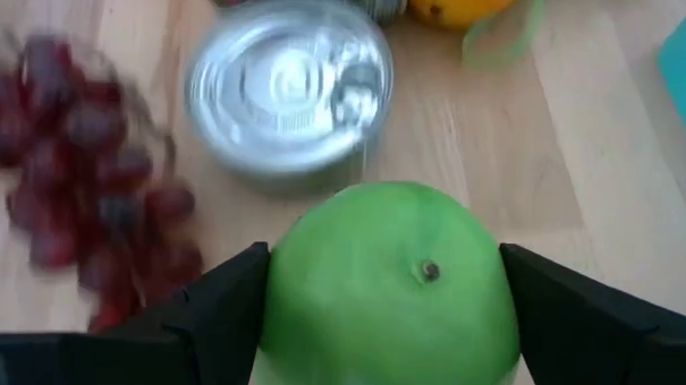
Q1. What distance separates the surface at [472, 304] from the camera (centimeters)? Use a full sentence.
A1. The surface at [472, 304] appears at a camera distance of 7.8 centimeters.

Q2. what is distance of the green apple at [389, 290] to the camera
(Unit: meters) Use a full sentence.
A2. In this image, the depth of the green apple at [389, 290] is roughly 0.076 meters.

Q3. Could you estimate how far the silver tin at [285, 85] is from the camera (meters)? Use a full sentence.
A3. The camera is separated from the silver tin at [285, 85] by 0.136 meters.

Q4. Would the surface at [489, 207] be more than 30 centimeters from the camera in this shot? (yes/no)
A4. No.

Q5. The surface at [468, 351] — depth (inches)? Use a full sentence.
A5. The surface at [468, 351] appears at a camera distance of 2.9 inches.

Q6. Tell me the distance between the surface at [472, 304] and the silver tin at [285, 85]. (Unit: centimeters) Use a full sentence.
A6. A string stretched from the surface at [472, 304] to the silver tin at [285, 85] would measure 9.8 centimeters.

